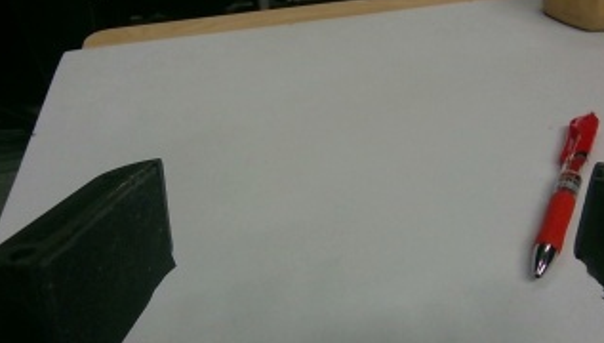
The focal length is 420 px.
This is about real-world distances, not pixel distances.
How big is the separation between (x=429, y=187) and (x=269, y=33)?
0.235 metres

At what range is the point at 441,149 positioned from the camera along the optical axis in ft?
0.812

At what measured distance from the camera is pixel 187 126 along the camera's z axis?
280mm

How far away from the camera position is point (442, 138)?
0.840ft

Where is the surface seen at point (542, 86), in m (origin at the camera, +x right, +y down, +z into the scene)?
(0.182, -0.064, 0.297)

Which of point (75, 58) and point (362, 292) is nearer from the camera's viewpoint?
point (362, 292)

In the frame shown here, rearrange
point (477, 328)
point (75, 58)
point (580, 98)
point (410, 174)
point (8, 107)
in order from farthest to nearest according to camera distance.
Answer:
point (8, 107) → point (75, 58) → point (580, 98) → point (410, 174) → point (477, 328)

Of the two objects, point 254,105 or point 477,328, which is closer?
point 477,328

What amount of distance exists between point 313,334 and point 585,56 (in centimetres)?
33.1

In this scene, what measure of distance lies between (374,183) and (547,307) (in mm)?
102

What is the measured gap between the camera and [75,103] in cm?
30.8

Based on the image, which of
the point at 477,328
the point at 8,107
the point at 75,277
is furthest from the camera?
the point at 8,107

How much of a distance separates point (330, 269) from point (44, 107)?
246 millimetres

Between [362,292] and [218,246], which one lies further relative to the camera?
[218,246]

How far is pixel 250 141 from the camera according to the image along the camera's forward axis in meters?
0.263

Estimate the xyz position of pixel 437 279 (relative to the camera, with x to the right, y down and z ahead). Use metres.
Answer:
(0.060, 0.048, 0.181)

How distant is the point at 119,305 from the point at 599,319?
0.592ft

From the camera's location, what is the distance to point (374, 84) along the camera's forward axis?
12.18 inches

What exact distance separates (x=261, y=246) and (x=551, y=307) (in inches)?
5.12

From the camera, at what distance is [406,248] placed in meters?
0.195

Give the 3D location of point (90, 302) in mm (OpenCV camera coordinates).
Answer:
(-33, 20, 67)

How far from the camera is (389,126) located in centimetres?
26.8

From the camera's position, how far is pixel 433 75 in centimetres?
31.5
